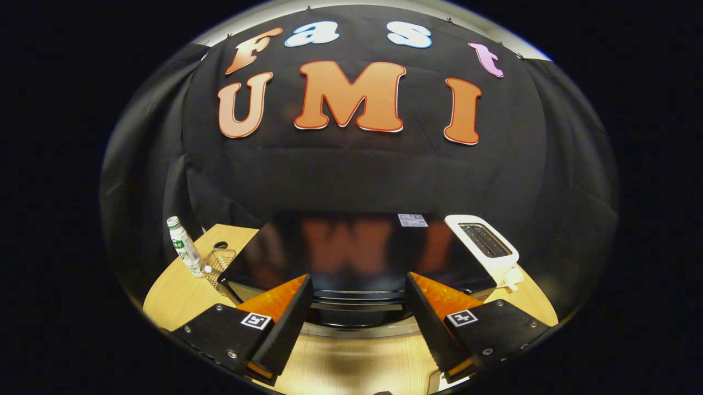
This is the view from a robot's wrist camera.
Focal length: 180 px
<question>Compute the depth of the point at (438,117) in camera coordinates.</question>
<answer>0.482 meters</answer>
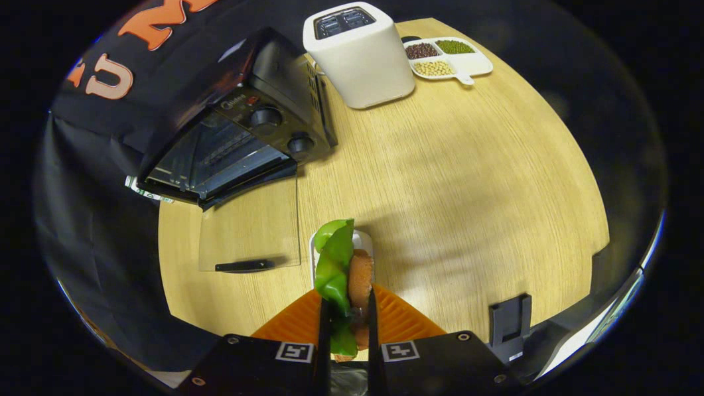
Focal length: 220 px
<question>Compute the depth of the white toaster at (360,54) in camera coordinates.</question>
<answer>0.209 meters</answer>
